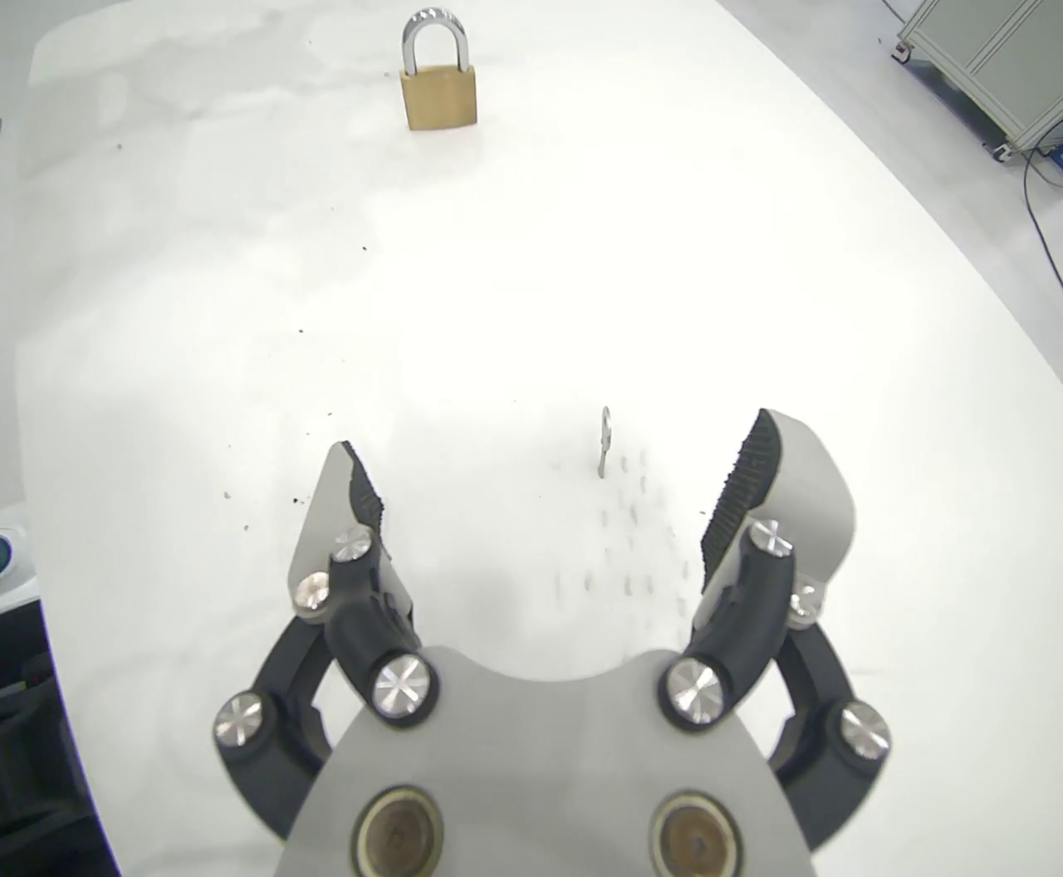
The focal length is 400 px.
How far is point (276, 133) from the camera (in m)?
0.244
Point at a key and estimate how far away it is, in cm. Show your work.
Position in the image: (604, 440)
Edges: (602, 478), (608, 406)
Span in the image = √((608 - 602)² + (478 - 406)²) = 72 px
True span ≈ 3.4 cm
Distance from the camera = focal length · true span / span in the image = 400 · 3.4 / 72 = 18.9 cm
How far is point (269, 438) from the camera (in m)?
0.175
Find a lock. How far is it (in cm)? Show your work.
Position in the image: (441, 94)
Edges: (399, 73), (471, 64)
Span in the image = √((471 - 399)² + (73 - 64)²) = 73 px
True span ≈ 4.5 cm
Distance from the camera = focal length · true span / span in the image = 400 · 4.5 / 73 = 24.7 cm
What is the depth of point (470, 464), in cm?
17.7
